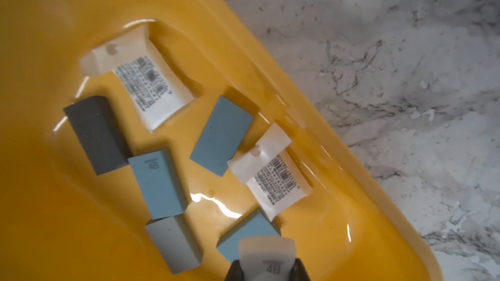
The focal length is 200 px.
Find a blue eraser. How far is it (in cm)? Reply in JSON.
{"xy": [229, 121], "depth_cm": 12.6}
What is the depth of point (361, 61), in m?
0.127
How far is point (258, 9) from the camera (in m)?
0.119
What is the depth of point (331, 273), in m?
0.164
